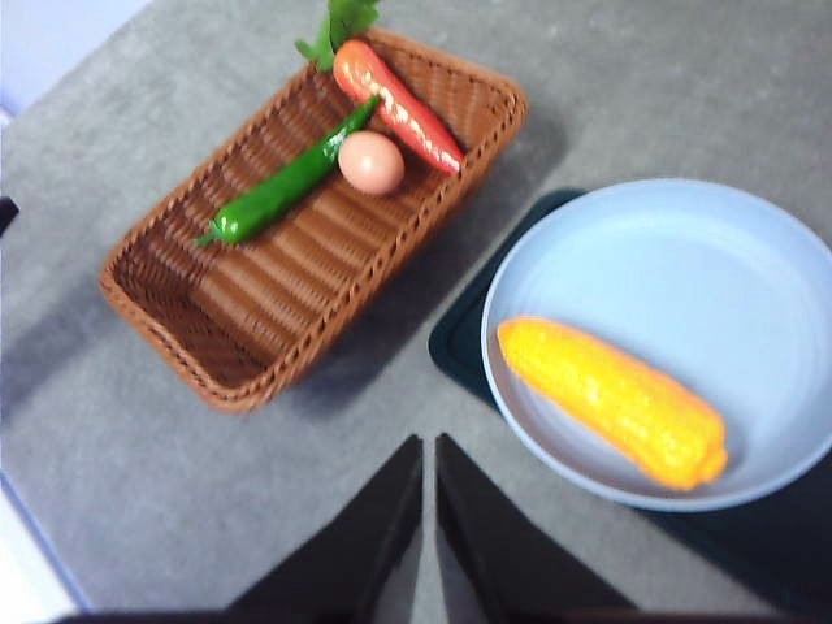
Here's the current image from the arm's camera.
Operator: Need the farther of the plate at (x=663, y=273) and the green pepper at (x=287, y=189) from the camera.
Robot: the green pepper
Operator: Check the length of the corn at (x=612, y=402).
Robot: approx. 13.2 cm
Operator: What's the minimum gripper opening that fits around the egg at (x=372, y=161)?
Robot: approx. 5.0 cm
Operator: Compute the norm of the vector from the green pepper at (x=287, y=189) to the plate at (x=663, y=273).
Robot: approx. 27.7 cm
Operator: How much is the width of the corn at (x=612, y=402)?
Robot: approx. 4.5 cm
